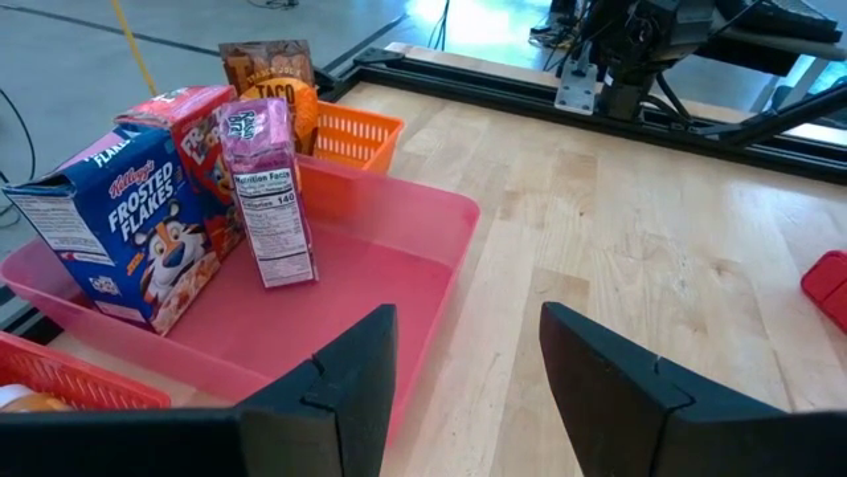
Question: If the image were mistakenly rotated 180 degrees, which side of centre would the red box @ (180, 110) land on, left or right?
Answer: Right.

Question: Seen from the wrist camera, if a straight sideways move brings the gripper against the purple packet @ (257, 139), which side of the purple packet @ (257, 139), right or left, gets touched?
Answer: Right.

